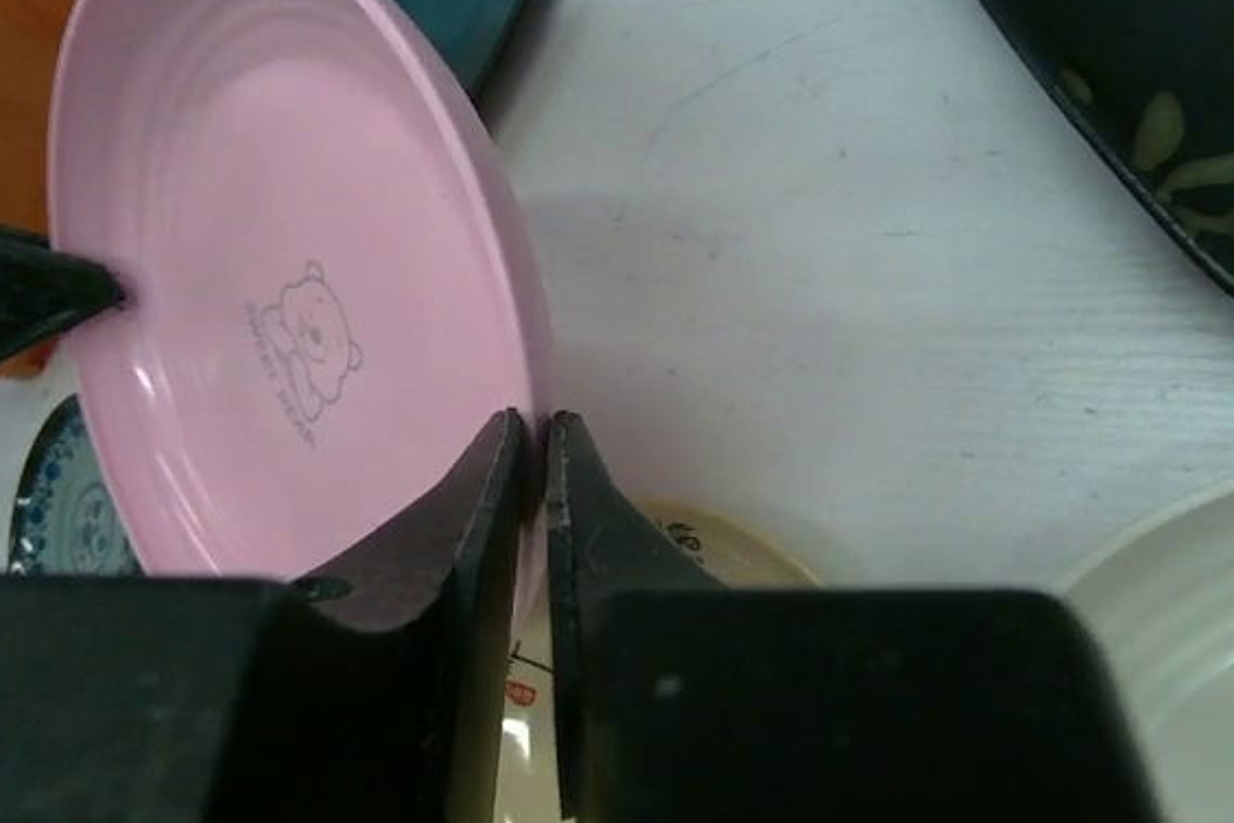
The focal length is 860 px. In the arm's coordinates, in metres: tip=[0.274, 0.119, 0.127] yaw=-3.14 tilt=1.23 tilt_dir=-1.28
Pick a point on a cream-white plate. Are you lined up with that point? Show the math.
Cream-white plate: at (1173, 597)
Spot straight below the gripper: (803, 476)
Offset right in the image ≈ 0.082 m
Offset up in the image ≈ -0.028 m
Image right, in the arm's axes = (cos(yaw), sin(yaw)) = (cos(-3.14), sin(-3.14)) = (-1.000, -0.002)
Image up, in the arm's axes = (-sin(yaw), cos(yaw)) = (0.002, -1.000)
Move = offset right × image right + offset up × image up = 0.082 × (-1.000, -0.002) + (-0.028) × (0.002, -1.000) = (-0.082, 0.028) m
Goal = tip + move = (0.274, 0.119) + (-0.082, 0.028) = (0.192, 0.147) m
Length of the move = √((-0.082)² + 0.028²) = 0.087 m
Lined up (within 0.02 m)? 0.087 ≥ 0.02, so no
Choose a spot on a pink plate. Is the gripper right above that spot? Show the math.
Pink plate: at (271, 158)
Spot straight below the gripper: (803, 476)
Offset right in the image ≈ -0.082 m
Offset up in the image ≈ 0.073 m
Image right, in the arm's axes = (cos(yaw), sin(yaw)) = (cos(-3.14), sin(-3.14)) = (-1.000, -0.002)
Image up, in the arm's axes = (-sin(yaw), cos(yaw)) = (0.002, -1.000)
Move = offset right × image right + offset up × image up = -0.082 × (-1.000, -0.002) + 0.073 × (0.002, -1.000) = (0.082, -0.073) m
Goal = tip + move = (0.274, 0.119) + (0.082, -0.073) = (0.356, 0.046) m
Length of the move = √(0.082² + (-0.073)²) = 0.110 m
Lined up (within 0.02 m)? 0.110 ≥ 0.02, so no
